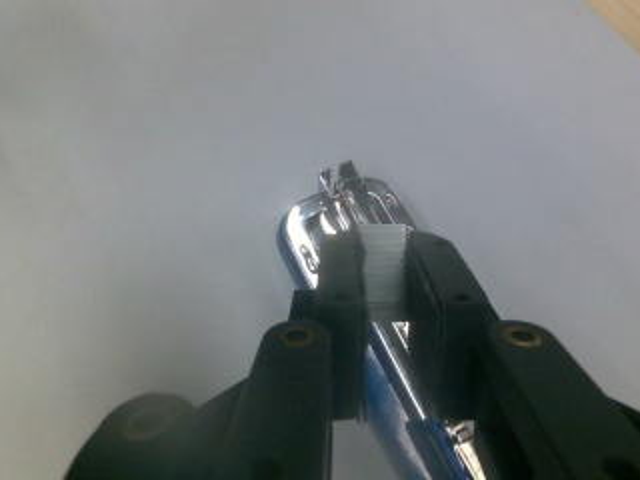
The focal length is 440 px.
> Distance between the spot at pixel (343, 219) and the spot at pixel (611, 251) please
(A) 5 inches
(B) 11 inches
A
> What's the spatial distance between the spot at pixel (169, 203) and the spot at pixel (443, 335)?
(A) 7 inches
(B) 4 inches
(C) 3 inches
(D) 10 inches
A
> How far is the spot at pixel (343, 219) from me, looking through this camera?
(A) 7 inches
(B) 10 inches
A
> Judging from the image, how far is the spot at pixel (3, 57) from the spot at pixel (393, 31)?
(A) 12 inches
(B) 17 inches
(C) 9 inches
C
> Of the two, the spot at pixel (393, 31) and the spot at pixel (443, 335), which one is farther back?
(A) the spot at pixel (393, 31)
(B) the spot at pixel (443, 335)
A
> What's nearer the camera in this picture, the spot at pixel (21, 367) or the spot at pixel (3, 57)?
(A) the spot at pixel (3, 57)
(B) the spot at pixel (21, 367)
B
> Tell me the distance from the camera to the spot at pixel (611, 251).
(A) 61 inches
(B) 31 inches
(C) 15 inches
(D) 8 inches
D
